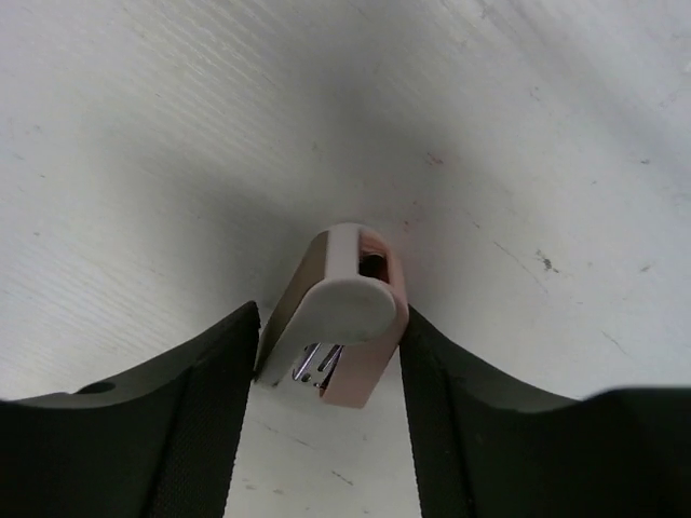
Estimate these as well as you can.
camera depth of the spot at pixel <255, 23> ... 10 centimetres
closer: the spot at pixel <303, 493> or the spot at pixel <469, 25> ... the spot at pixel <469, 25>
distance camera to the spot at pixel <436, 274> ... 14 centimetres
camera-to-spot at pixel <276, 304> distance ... 15 centimetres
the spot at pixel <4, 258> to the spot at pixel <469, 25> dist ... 16 centimetres
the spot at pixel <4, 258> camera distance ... 14 centimetres
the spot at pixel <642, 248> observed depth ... 13 centimetres
